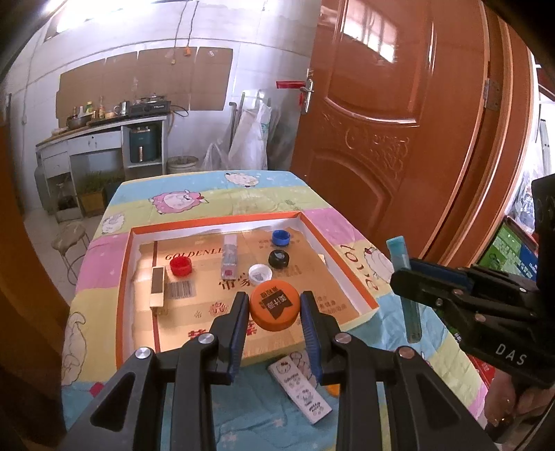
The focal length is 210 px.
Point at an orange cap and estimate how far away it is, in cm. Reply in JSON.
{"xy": [274, 301], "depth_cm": 11.7}
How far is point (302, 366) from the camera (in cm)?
19.7
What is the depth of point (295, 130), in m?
1.431
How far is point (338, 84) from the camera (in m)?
0.680
